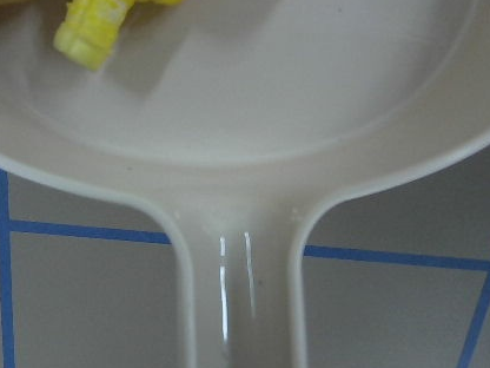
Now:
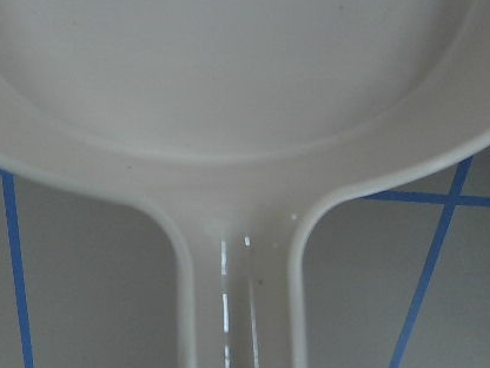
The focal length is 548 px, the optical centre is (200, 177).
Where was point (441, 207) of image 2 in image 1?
[484, 274]
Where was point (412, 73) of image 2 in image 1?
out of view
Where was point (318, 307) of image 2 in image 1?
out of view
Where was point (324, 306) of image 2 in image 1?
out of view
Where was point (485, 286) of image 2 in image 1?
out of view
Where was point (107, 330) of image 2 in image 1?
out of view
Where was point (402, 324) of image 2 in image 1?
out of view
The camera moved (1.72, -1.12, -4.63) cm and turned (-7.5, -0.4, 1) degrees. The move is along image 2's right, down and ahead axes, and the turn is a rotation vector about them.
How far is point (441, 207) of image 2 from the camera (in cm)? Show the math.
Match in image 1: (484, 274)
Lens distortion: small
Corrected for the turn = (484, 274) rotated by (7.5, 0.4, -1) degrees = (486, 197)
Parallax in x = 486 - 441 = 45 px
Pixels from centre = 486 - 200 = 286 px
Depth = (focal length * move right - pixels from centre * move ahead) / parallax = (548 * 1.72 - 286 * (-4.63)) / 45 = (942.56 - (-1324.18)) / 45 = 2266.74 / 45 = 50.4 cm
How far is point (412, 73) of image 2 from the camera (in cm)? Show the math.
Match in image 1: out of view, so can't triangulate
Depth ~ 18.7 cm
